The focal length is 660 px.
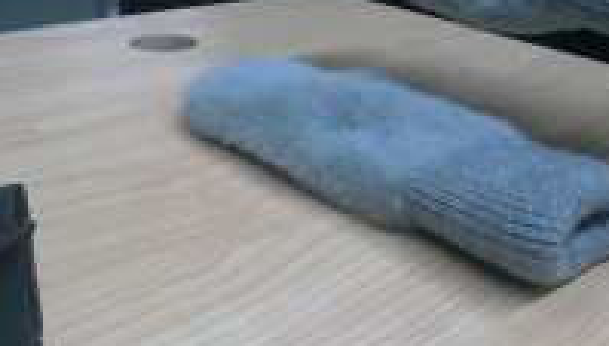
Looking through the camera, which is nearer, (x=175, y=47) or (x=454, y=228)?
(x=454, y=228)

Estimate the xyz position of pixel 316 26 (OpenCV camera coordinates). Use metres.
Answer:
(0.010, -0.123, 0.561)

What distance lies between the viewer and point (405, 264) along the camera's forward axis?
0.791 ft

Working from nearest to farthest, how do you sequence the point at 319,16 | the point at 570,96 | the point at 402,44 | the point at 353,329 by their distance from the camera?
the point at 353,329
the point at 570,96
the point at 402,44
the point at 319,16

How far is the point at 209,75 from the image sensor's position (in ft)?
1.108

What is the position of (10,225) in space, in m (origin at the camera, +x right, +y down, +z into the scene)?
(-0.036, 0.006, 0.081)

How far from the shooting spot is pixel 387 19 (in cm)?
59.8

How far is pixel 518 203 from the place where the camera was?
0.736 ft

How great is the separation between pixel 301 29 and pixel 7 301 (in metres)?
0.491

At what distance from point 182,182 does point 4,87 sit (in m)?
0.166

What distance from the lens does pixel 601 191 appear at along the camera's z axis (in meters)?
0.234

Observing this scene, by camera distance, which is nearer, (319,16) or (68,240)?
(68,240)

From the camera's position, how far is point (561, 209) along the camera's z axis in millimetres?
222

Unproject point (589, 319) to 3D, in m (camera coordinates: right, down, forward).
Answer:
(0.093, 0.048, 0.217)

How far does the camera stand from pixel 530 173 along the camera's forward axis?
0.778 ft

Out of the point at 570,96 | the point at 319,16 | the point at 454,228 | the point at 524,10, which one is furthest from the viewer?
the point at 319,16

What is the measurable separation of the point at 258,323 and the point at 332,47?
13.07 inches

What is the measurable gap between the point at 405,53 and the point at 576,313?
30.9 cm

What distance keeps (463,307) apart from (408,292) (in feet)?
0.062

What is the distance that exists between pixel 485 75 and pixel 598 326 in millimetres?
275

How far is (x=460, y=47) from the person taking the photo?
0.523 m

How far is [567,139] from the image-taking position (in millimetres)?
364

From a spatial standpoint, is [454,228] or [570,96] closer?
[454,228]
